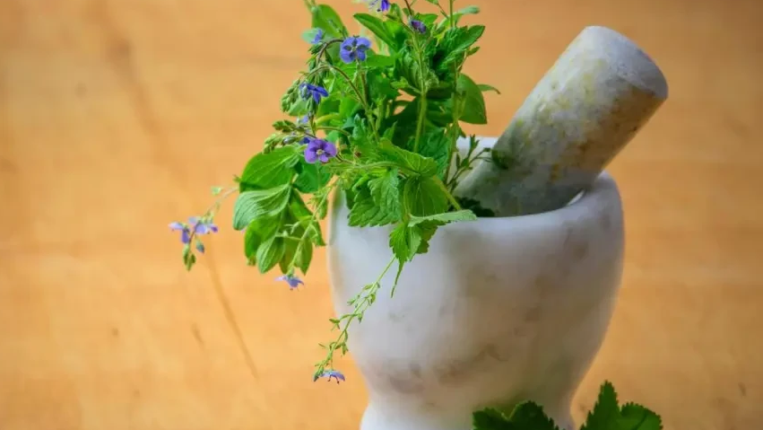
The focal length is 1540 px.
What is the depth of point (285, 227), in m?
0.519
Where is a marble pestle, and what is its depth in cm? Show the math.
Position in the image: (568, 126)
Edges: (488, 208), (642, 52)
Apparent size = √((642 - 488)² + (208 - 52)²) = 219 px
Actual size ≈ 7.4 cm
Distance = focal length · actual size / apparent size = 1540 · 7.4 / 219 = 52.0 cm
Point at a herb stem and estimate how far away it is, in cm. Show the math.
Position in the image: (348, 318)
Edges: (314, 379), (394, 255)
Apparent size = √((394 - 314)² + (379 - 255)²) = 148 px
Actual size ≈ 4.7 cm
Distance = focal length · actual size / apparent size = 1540 · 4.7 / 148 = 48.9 cm
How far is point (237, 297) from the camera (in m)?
0.684
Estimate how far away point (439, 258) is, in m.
0.494
